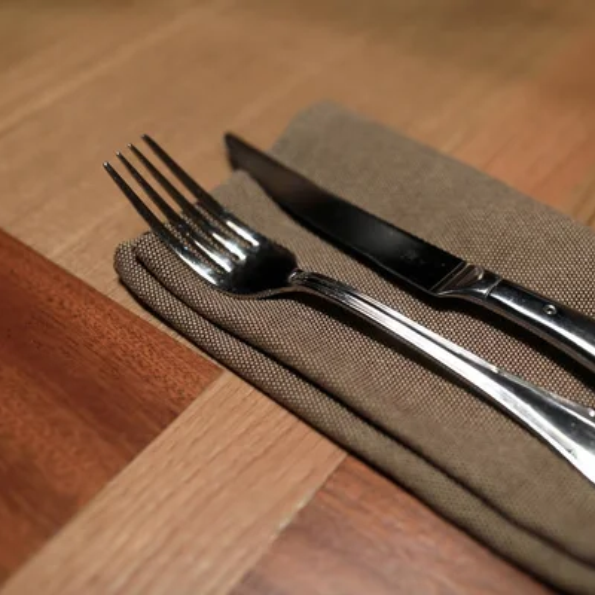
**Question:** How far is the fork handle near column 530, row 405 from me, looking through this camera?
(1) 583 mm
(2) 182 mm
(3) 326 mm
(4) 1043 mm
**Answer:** (3) 326 mm

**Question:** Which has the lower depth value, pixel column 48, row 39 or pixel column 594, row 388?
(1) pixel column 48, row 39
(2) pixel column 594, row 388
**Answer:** (2) pixel column 594, row 388

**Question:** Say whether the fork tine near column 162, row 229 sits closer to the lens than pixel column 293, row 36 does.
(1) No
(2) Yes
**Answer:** (2) Yes

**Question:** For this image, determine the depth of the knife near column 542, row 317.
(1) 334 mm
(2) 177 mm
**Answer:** (1) 334 mm

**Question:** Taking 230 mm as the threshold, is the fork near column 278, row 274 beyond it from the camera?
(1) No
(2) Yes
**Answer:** (2) Yes

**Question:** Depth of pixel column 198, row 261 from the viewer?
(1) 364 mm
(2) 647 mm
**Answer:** (1) 364 mm

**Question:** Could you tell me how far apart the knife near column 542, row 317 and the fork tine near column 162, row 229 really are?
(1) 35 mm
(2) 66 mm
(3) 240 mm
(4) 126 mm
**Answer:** (4) 126 mm

